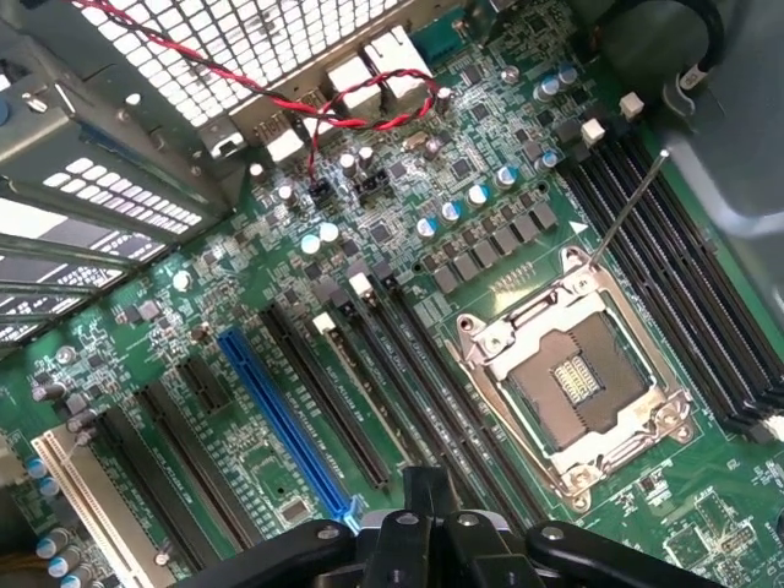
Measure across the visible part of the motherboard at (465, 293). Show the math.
True size ≈ 28.9 cm
Opposite edges: (109, 293), (755, 293)
Size in the image = 755 - 109 = 646 px
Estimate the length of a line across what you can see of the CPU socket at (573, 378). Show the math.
True size ≈ 8.4 cm
Opposite edges: (525, 302), (628, 462)
Size in the image = sqrt((628 - 525)^2 + (462 - 302)^2) = 190 px
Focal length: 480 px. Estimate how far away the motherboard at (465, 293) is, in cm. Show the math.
Distance from the camera = focal length * true size / size in the image = 480 * 28.9 / 646 = 21.5 cm
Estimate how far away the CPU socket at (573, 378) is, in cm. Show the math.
Distance from the camera = focal length * true size / size in the image = 480 * 8.4 / 190 = 21.2 cm
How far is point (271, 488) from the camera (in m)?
0.21
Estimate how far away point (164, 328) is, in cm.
20.9
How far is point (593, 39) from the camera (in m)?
0.21
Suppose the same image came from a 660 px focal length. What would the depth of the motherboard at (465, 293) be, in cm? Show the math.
Distance from the camera = focal length * true size / size in the image = 660 * 28.9 / 646 = 29.5 cm
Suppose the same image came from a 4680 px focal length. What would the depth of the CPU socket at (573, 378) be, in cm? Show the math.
Distance from the camera = focal length * true size / size in the image = 4680 * 8.4 / 190 = 206.9 cm
